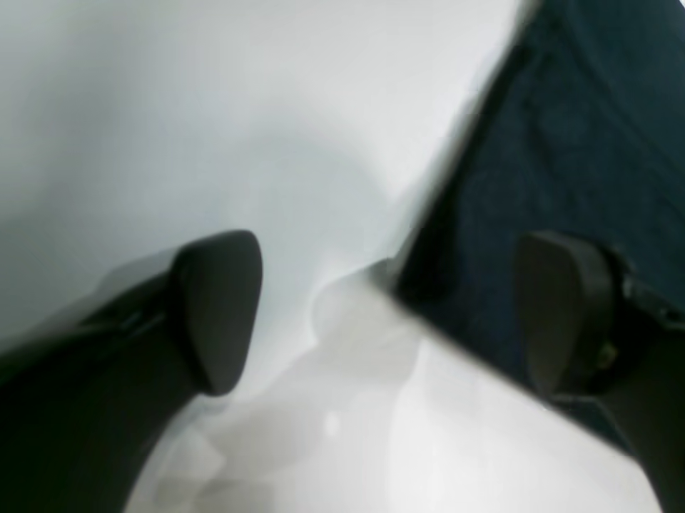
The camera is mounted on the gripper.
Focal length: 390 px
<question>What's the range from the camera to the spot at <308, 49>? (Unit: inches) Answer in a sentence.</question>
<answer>The camera is separated from the spot at <308, 49> by 5.4 inches.</answer>
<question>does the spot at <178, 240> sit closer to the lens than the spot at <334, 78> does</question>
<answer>Yes</answer>
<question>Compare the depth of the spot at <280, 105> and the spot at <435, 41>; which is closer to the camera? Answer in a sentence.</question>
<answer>Between the spot at <280, 105> and the spot at <435, 41>, the one more in the foreground is the spot at <280, 105>.</answer>
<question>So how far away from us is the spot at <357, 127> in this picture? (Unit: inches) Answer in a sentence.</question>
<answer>Relative to the camera, the spot at <357, 127> sits at a depth of 5.4 inches.</answer>
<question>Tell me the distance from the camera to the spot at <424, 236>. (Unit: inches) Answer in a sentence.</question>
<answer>The distance from the camera to the spot at <424, 236> is 5.5 inches.</answer>
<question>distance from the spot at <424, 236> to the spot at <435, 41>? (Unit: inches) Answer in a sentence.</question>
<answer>In the real scene, the spot at <424, 236> and the spot at <435, 41> are separated by 3.2 inches, point to point.</answer>
